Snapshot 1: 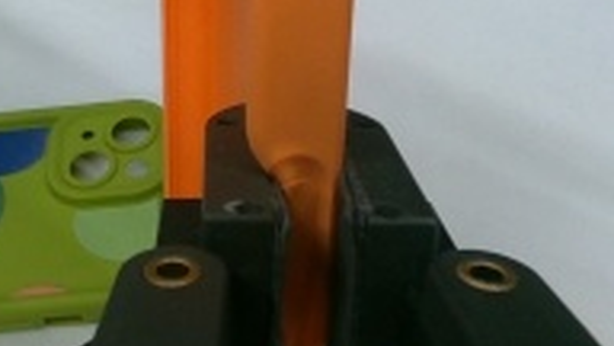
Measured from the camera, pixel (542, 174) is 23.5 cm away.
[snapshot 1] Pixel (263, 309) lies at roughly 7.5 cm from the camera.
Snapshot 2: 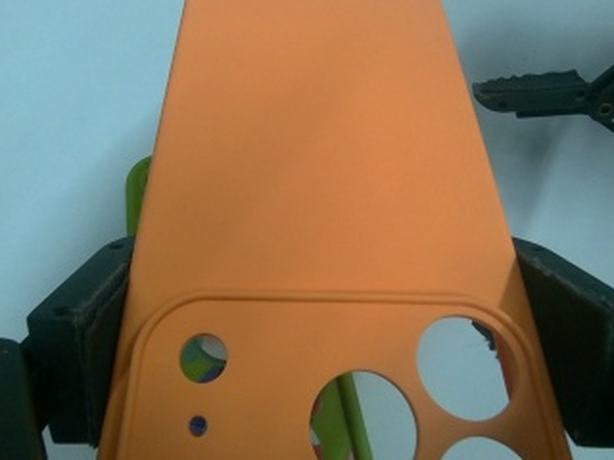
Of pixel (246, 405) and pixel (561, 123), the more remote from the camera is pixel (561, 123).
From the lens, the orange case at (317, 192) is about 8.0 cm away.
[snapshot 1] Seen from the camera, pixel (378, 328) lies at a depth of 7.8 cm.
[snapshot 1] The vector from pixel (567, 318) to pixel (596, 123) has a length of 20.0 cm.
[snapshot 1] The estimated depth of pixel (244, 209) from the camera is 7.5 cm.
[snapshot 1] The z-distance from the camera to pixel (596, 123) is 25.0 cm.
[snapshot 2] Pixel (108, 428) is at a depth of 6.1 cm.
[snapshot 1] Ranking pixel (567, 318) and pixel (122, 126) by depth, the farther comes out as pixel (122, 126).
